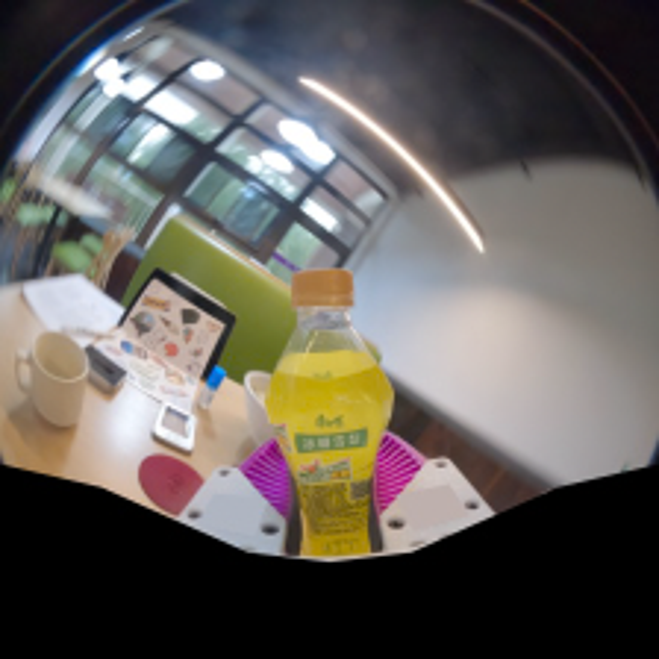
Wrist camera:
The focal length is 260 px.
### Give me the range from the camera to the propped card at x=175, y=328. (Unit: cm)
50.1 cm

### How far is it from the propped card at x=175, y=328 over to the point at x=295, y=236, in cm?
220.3 cm

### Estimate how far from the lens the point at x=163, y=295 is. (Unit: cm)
49.9 cm

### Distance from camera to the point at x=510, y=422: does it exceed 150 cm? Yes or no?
no

